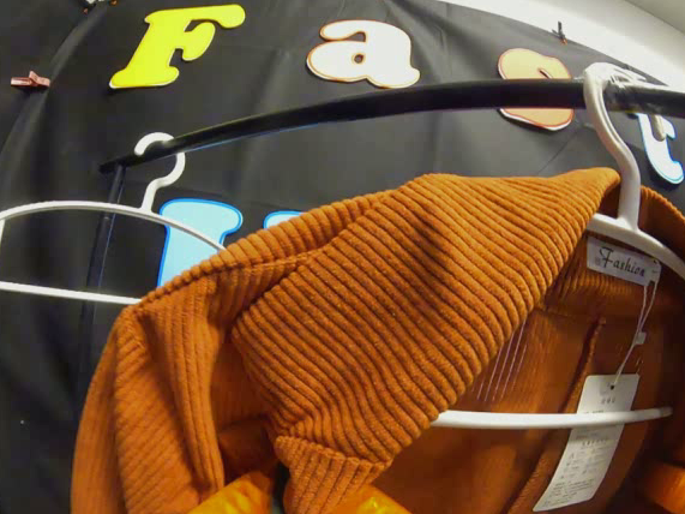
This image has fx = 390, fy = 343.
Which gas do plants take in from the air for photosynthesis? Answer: Carbon dioxide
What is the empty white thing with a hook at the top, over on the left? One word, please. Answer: Hanger
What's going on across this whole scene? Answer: A ribbed, rust-coloured garment with tags hangs on a white hanger, while another white hanger to the left is empty. Both hang from a black rail. Behind them is a black cloth backdrop decorated with big, bright cut-out letters, and a bit of shiny orange shows at the bottom edge.
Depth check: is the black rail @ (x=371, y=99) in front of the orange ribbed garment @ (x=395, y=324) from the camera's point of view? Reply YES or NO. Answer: NO
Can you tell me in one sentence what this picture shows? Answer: An orange-brown corduroy garment hangs from a black rail in front of a dark backdrop with colourful letters.
